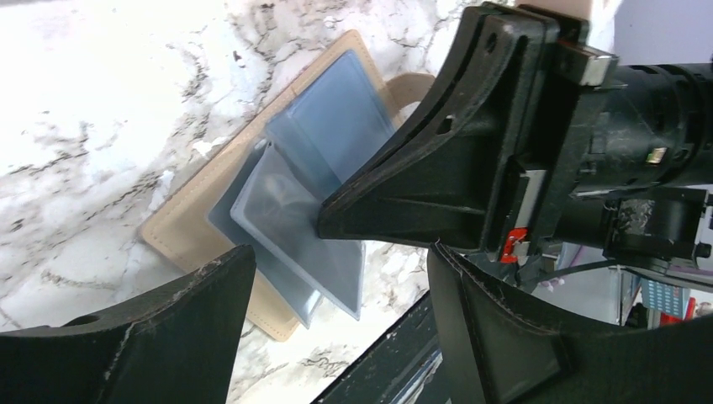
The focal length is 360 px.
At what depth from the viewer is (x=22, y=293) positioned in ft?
0.44

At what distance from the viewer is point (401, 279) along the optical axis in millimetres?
282

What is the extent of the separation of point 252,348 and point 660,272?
374mm

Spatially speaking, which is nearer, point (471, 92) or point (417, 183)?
point (471, 92)

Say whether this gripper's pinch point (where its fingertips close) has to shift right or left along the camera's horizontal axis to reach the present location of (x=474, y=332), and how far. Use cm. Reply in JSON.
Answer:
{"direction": "right", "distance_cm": 3.5}

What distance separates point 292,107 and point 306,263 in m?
0.08

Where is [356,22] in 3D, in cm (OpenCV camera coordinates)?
(-0.2, -11.0, 21.6)

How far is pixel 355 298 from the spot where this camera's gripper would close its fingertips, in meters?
0.05

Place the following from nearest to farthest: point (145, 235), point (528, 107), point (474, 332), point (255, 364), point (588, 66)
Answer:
point (474, 332) < point (588, 66) < point (528, 107) < point (145, 235) < point (255, 364)

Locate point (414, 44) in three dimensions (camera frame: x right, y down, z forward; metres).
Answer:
(0.038, -0.113, 0.252)

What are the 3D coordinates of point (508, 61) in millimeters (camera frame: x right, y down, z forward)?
(51, -49, 124)

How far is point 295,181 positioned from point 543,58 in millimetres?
122

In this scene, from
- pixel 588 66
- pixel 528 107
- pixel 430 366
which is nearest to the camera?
pixel 588 66

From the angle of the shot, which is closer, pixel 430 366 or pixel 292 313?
pixel 292 313

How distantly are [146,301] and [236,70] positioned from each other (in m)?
0.12

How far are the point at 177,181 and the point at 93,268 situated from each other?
48mm

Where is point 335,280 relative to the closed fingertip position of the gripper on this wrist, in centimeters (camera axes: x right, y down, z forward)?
(-0.5, 1.8, 3.1)

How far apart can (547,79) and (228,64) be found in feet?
0.45

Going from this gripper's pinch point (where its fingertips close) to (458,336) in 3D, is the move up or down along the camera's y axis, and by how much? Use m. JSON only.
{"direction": "down", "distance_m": 0.018}

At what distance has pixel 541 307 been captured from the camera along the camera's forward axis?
0.08 m

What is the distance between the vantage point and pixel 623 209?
0.37 m

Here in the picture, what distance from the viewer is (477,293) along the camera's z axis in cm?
9.2

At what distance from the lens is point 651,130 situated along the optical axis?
14.3 cm

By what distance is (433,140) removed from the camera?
0.483 feet

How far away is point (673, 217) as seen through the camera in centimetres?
33.4

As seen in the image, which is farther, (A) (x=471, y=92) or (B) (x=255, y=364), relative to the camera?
(B) (x=255, y=364)

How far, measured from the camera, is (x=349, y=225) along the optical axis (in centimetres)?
17.8
